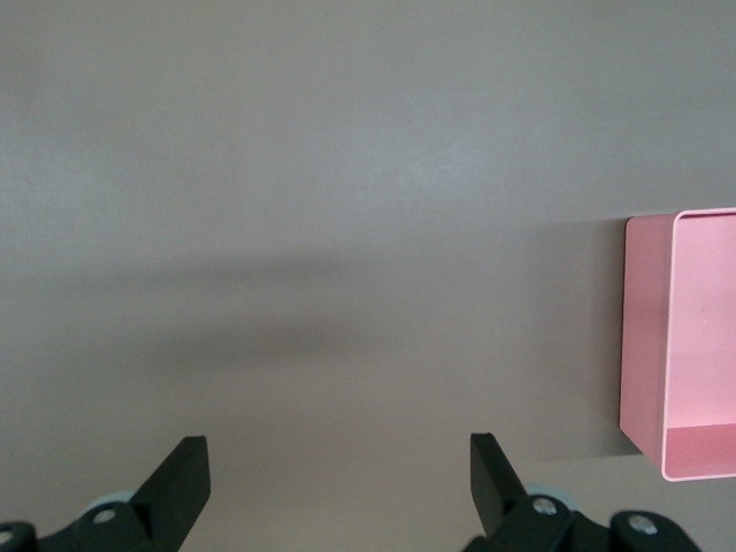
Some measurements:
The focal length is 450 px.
Depth of the surface at [717, 419] minus depth of the surface at [443, 29]? (in cm) 8.7 cm
Say the depth of the surface at [259, 414]. (in cm) 59.3 cm
Distance of the surface at [339, 301] from the lens? (in cm) 57.7 cm
Please report the distance between the lens and the surface at [260, 321]. (in cm) 57.6 cm
Guess how far the surface at [621, 179] is from the lens. (in cm) 56.7 cm
